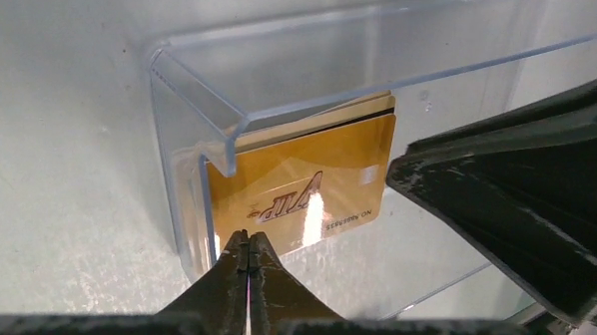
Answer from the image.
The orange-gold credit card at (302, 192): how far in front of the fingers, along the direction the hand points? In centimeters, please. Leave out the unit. 2.0
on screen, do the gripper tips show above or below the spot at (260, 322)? above
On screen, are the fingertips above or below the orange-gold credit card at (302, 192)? below
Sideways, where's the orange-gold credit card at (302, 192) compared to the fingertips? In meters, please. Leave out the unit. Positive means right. 0.020
